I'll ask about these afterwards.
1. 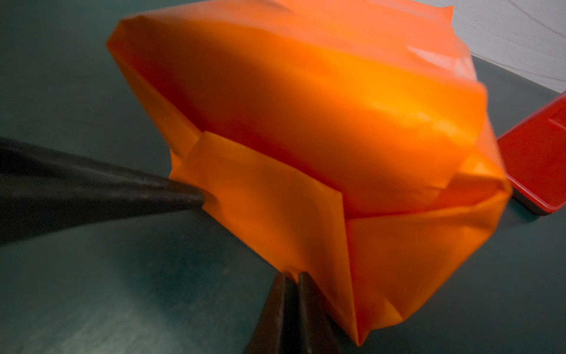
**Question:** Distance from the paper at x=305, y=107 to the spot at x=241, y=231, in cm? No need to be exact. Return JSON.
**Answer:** {"answer_cm": 7}

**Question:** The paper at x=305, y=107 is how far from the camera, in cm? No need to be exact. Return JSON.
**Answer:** {"answer_cm": 7}

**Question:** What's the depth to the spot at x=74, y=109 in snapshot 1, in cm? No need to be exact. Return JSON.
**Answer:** {"answer_cm": 15}

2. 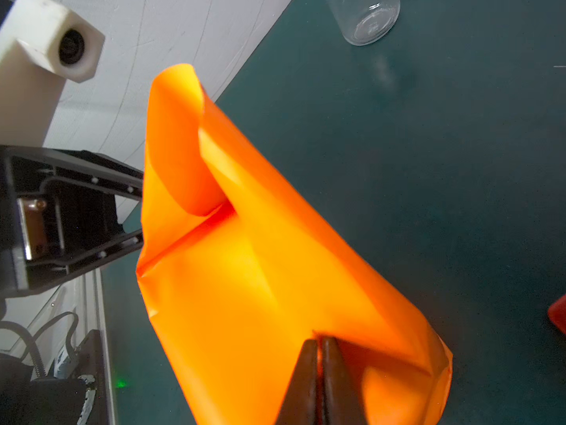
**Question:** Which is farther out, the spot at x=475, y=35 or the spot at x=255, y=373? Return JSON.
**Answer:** {"answer": "spot at x=475, y=35"}

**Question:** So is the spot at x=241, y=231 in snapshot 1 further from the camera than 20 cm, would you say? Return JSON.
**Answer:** {"answer": false}

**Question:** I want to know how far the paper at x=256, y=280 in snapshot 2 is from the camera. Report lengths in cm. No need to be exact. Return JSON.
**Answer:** {"answer_cm": 13}

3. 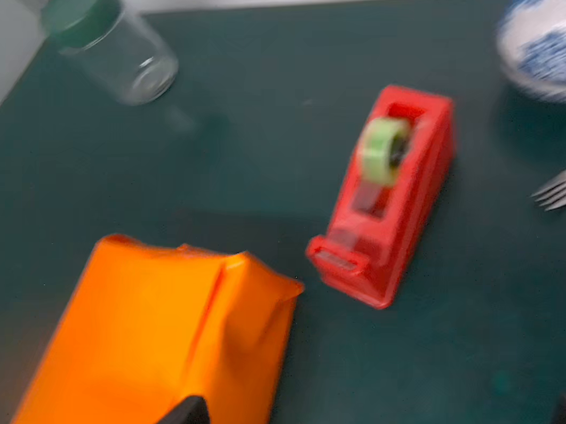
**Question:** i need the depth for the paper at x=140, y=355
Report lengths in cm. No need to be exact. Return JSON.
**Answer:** {"answer_cm": 26}

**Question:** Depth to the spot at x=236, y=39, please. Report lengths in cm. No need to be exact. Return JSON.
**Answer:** {"answer_cm": 50}

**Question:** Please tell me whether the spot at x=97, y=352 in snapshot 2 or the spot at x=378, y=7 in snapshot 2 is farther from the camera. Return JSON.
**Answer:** {"answer": "spot at x=97, y=352 in snapshot 2"}

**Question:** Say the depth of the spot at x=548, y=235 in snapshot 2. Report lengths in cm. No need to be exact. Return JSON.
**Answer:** {"answer_cm": 16}

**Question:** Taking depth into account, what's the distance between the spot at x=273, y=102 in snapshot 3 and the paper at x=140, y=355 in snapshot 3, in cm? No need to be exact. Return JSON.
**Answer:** {"answer_cm": 27}

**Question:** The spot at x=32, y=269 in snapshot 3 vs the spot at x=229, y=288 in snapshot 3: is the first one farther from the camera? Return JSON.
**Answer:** {"answer": true}

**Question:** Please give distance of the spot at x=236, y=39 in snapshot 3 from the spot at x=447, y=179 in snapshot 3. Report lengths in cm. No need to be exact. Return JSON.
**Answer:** {"answer_cm": 35}

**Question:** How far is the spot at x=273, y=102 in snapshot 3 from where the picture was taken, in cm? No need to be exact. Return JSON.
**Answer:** {"answer_cm": 42}

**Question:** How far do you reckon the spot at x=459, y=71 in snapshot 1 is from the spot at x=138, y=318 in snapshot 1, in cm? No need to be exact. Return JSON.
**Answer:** {"answer_cm": 17}

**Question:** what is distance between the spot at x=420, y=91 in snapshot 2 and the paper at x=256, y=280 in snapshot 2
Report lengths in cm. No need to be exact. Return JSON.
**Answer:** {"answer_cm": 27}

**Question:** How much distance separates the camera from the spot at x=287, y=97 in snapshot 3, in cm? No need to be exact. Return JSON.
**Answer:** {"answer_cm": 42}

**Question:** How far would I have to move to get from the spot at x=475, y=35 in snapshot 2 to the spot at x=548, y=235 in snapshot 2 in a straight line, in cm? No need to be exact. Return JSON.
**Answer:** {"answer_cm": 22}

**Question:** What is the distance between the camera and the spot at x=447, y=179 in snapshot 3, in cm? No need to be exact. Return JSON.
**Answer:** {"answer_cm": 29}

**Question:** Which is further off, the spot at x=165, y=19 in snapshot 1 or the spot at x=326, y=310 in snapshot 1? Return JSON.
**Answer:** {"answer": "spot at x=326, y=310 in snapshot 1"}

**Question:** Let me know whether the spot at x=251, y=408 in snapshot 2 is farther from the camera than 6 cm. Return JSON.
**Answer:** {"answer": true}

